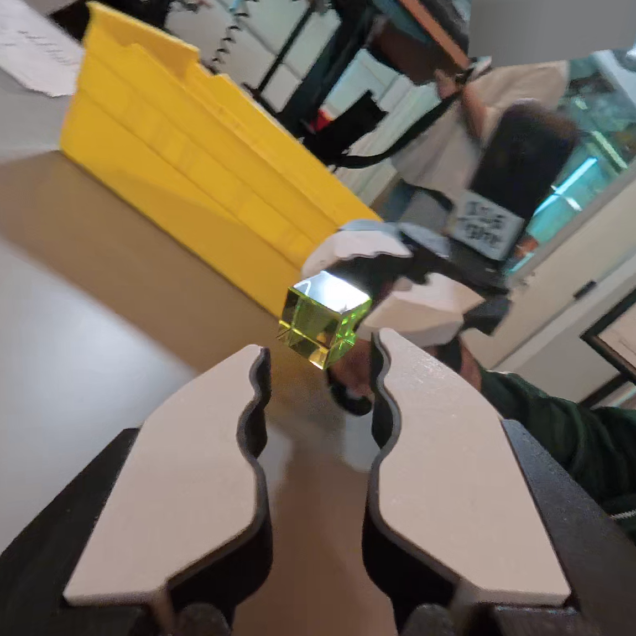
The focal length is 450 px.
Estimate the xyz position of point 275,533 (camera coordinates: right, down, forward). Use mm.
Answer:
(-22, 110, 212)

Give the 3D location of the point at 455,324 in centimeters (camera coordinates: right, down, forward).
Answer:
(6.0, 0.5, 19.7)

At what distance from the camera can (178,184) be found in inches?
14.31

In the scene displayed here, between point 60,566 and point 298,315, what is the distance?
0.330 ft

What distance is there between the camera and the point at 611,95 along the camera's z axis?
4385 mm

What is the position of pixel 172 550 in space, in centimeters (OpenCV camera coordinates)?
(-2.3, 3.6, 6.4)

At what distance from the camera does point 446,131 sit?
187.1 cm

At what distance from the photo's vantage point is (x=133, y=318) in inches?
10.61

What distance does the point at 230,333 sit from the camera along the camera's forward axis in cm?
33.1

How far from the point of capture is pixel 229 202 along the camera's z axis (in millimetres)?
363

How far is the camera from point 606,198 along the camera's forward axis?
11.832 feet

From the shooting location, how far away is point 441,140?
187.9 cm

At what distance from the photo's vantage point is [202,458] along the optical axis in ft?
0.271
